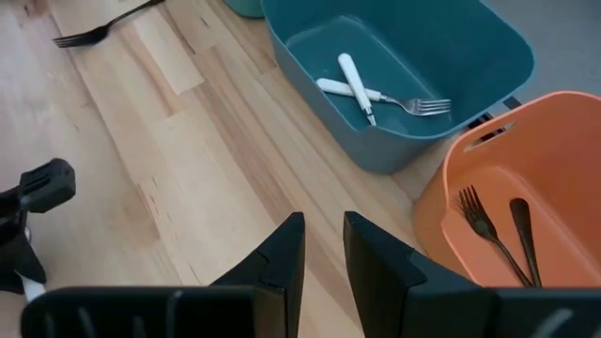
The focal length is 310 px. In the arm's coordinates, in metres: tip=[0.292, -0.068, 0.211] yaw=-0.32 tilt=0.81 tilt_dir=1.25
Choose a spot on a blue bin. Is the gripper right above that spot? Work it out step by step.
Blue bin: at (488, 56)
Where the gripper would land: (307, 283)
Offset right in the picture: about 0.194 m
Offset up in the picture: about 0.221 m
Picture right, in the arm's axes = (cos(yaw), sin(yaw)) = (cos(-0.32), sin(-0.32)) = (0.949, -0.315)
Picture up, in the arm's axes = (-sin(yaw), cos(yaw)) = (0.315, 0.949)
Move = offset right * picture right + offset up * picture up = 0.194 * (0.949, -0.315) + 0.221 * (0.315, 0.949) = (0.254, 0.149) m
Target = tip + move = (0.292, -0.068) + (0.254, 0.149) = (0.546, 0.081) m
Length of the move = sqrt(0.254^2 + 0.149^2) = 0.294 m
Lined up (within 0.02 m)? 0.294 >= 0.02, so no
